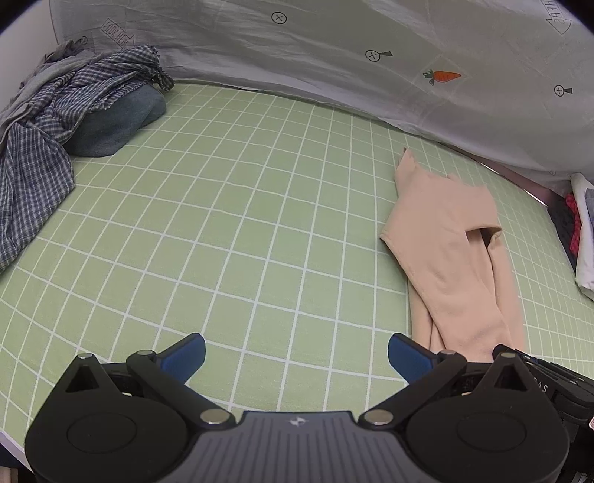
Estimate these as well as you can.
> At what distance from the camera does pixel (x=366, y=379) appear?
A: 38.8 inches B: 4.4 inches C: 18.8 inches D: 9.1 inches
D
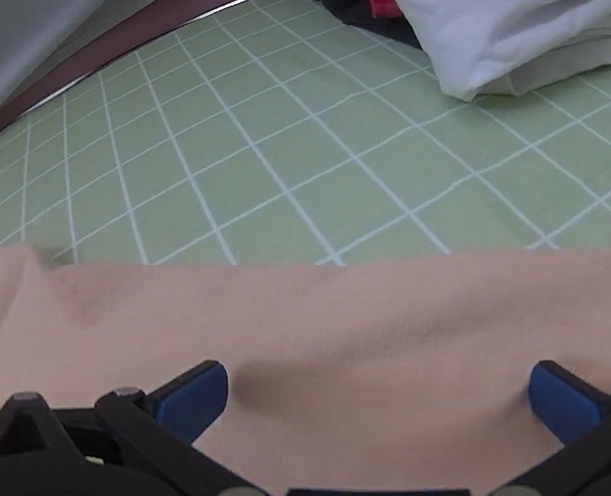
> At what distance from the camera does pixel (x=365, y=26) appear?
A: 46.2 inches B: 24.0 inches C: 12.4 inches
C
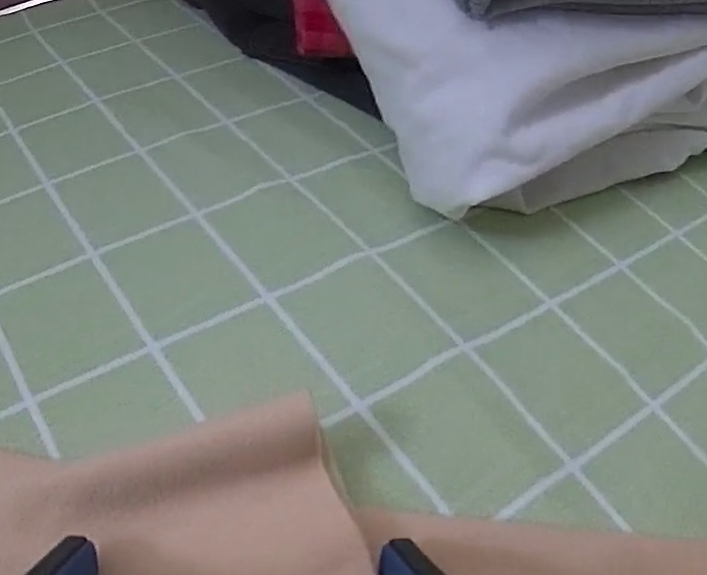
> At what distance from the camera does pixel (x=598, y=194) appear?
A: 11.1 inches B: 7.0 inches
A
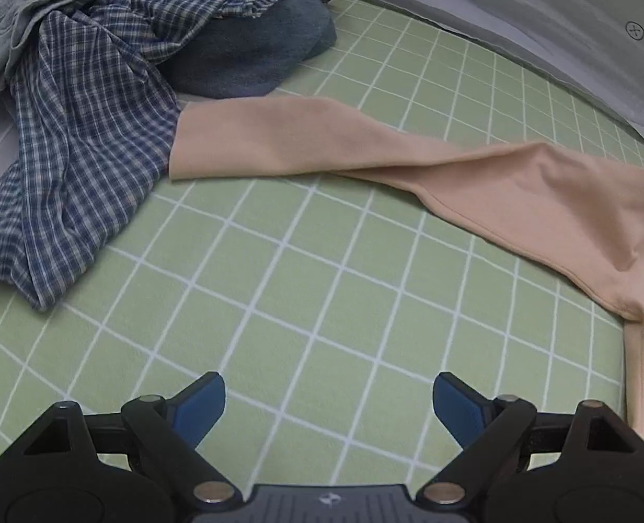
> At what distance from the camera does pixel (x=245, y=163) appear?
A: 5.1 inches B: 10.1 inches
B
